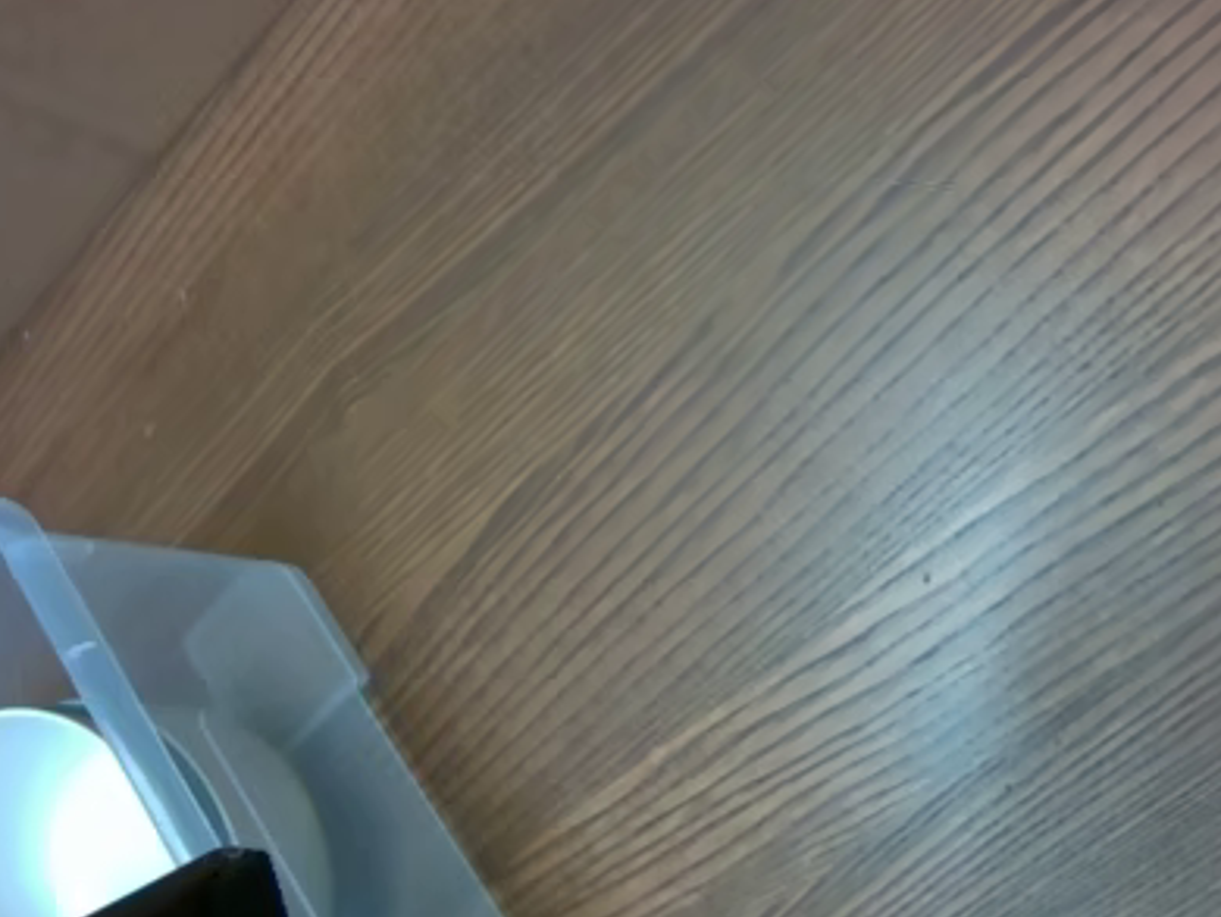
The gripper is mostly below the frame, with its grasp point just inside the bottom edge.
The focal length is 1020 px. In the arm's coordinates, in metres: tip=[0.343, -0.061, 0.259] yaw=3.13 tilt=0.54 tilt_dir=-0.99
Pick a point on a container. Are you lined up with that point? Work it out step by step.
Container: pixel (176, 646)
Spot straight below the gripper: (1000, 650)
Gap right in the picture ≈ -0.287 m
Gap up in the picture ≈ -0.003 m
Picture right, in the arm's axes = (cos(yaw), sin(yaw)) = (cos(3.13), sin(3.13)) = (-1.000, 0.012)
Picture up, in the arm's axes = (-sin(yaw), cos(yaw)) = (-0.012, -1.000)
Move = gap right × picture right + gap up × picture up = -0.287 × (-1.000, 0.012) + (-0.003) × (-0.012, -1.000) = (0.287, 0.000) m
Target = tip + move = (0.343, -0.061) + (0.287, 0.000) = (0.630, -0.061) m
Length of the move = √(0.287² + 0.000²) = 0.287 m
Lined up (within 0.02 m)? 0.287 ≥ 0.02, so no
